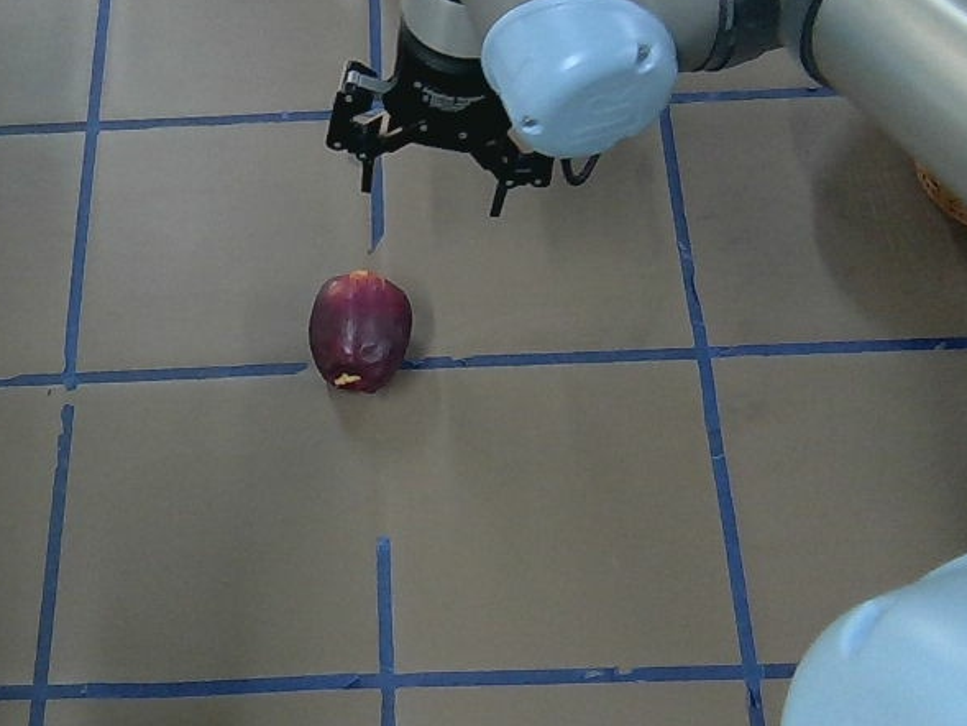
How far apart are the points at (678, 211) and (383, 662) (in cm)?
43.3
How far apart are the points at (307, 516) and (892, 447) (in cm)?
42.8
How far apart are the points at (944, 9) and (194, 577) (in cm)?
59.1
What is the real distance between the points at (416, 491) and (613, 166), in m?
0.326
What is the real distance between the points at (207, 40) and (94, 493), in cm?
43.3
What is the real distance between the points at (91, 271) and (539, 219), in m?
0.369
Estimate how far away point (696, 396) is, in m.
0.861
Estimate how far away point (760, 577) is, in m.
0.802
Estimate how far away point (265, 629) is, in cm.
80.2
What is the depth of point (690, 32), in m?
0.505
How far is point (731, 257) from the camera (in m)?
0.906
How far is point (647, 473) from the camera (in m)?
0.835
